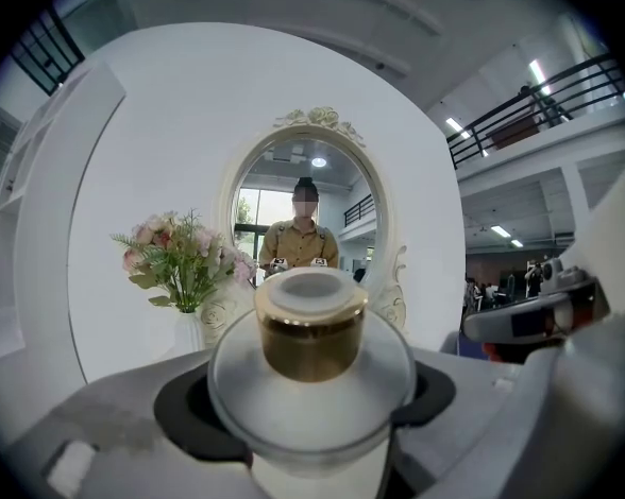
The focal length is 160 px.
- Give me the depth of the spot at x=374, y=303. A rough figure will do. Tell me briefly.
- Roughly 45 centimetres from the viewpoint.
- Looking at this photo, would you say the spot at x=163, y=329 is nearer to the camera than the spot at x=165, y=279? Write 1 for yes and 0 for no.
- 0
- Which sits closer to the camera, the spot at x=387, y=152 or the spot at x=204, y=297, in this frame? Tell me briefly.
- The spot at x=204, y=297 is closer to the camera.
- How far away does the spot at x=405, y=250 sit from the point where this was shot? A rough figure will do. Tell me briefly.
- That's 49 centimetres.
